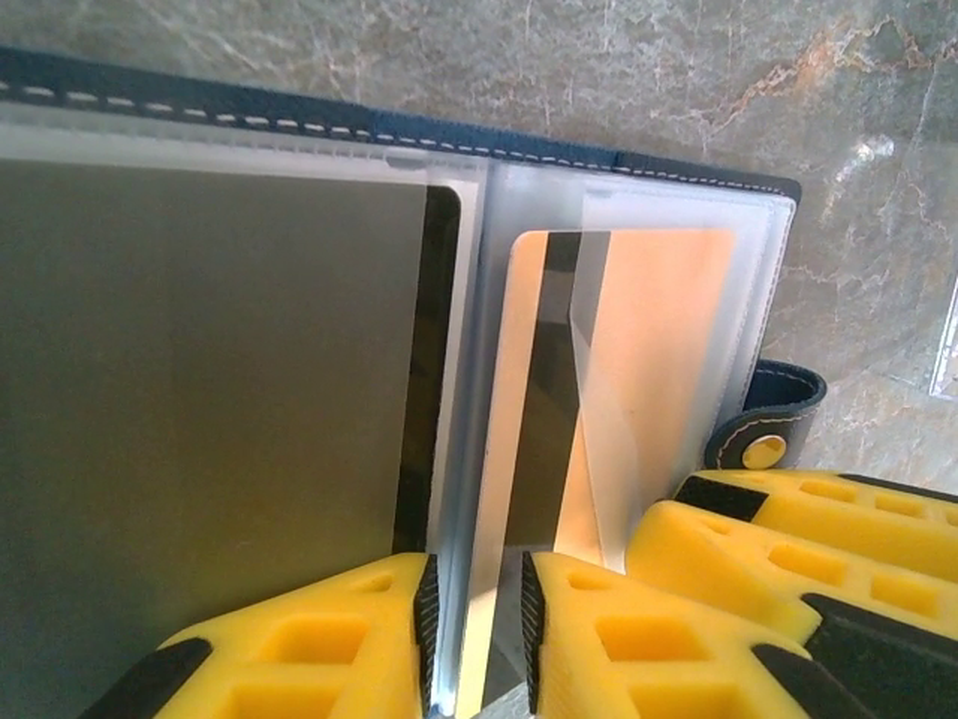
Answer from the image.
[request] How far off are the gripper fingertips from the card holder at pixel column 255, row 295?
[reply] 2.2in
